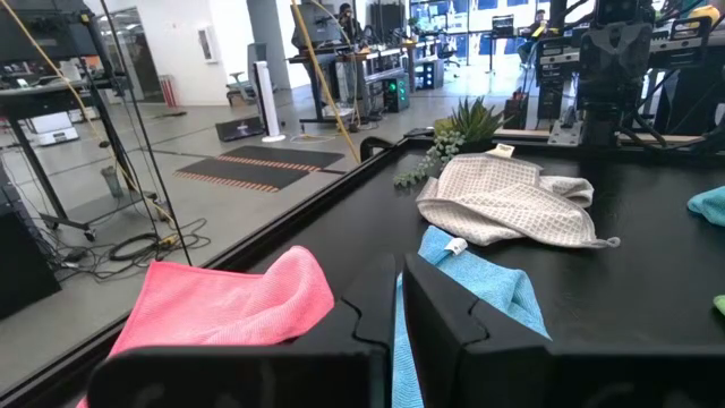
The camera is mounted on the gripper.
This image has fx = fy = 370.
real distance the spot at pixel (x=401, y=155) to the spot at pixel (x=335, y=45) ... 4.127 m
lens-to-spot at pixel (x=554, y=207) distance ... 0.449 m
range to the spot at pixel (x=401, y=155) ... 0.755 m
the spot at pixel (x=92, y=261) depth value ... 2.202 m
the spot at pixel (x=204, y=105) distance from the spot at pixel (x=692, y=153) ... 6.340 m
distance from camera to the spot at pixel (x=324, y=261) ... 0.431 m
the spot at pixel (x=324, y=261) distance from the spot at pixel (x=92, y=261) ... 2.407 m
